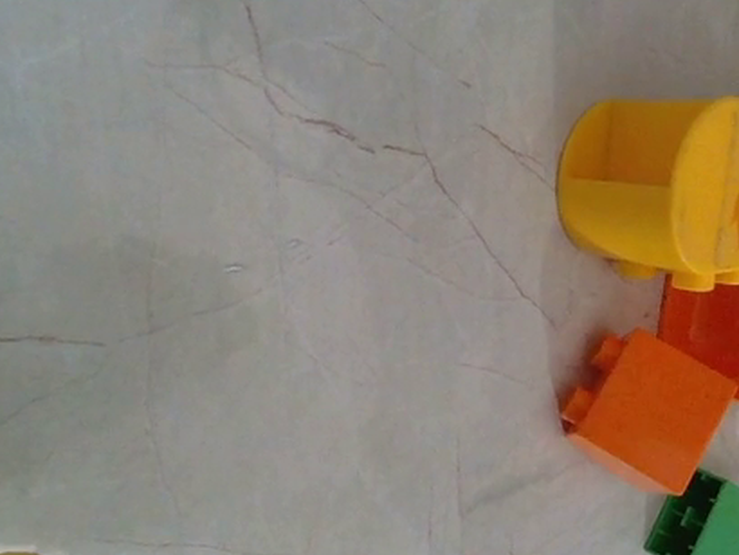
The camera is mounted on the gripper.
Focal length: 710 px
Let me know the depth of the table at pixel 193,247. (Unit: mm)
121 mm.
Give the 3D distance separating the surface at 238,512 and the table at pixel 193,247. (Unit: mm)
52 mm.
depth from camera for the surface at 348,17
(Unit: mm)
130 mm.
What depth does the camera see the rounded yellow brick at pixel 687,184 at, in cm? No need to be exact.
14 cm.
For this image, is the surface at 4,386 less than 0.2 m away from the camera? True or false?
True.
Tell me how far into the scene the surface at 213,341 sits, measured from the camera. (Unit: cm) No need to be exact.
13 cm.
